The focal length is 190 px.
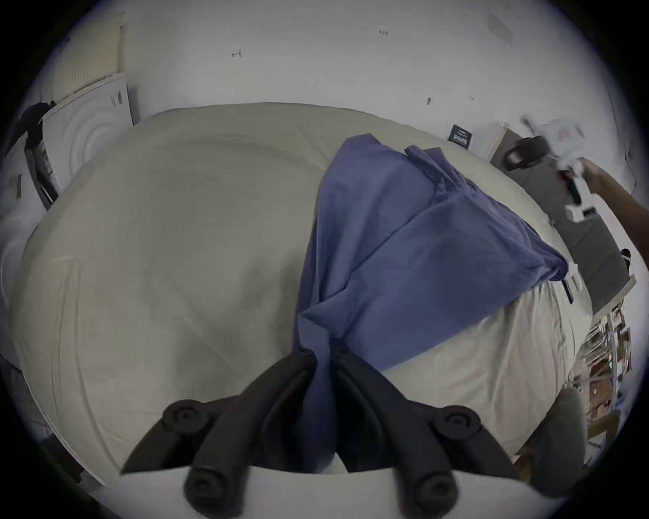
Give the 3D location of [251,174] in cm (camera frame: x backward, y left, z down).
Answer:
(-22.0, 9.4, -11.1)

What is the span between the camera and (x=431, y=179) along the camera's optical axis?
0.282 meters

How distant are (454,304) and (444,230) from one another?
0.097 meters

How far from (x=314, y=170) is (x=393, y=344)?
0.747 feet

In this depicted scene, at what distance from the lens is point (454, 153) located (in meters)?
0.604

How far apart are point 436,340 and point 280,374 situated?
0.132 m

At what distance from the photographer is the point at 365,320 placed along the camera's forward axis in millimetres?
135

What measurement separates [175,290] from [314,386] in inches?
5.05

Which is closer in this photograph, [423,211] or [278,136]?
[423,211]

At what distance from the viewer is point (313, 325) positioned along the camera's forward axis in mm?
121

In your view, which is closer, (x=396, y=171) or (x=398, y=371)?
(x=398, y=371)

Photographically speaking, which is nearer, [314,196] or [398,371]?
[398,371]

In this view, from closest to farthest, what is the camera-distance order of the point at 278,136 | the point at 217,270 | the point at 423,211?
the point at 217,270, the point at 423,211, the point at 278,136

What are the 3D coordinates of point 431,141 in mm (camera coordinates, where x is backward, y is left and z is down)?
(-624, -445, -497)

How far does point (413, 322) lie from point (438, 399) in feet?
0.229

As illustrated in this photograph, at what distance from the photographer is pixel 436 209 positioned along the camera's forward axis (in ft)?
0.731

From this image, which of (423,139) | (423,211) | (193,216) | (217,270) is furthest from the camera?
(423,139)

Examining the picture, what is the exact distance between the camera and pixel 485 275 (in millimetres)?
172

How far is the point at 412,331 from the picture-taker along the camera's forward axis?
5.37 inches

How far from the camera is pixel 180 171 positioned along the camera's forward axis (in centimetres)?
21.1

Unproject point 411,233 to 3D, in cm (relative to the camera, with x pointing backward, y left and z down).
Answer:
(-19.4, -9.5, -2.9)

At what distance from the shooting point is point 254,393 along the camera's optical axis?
5.8 centimetres
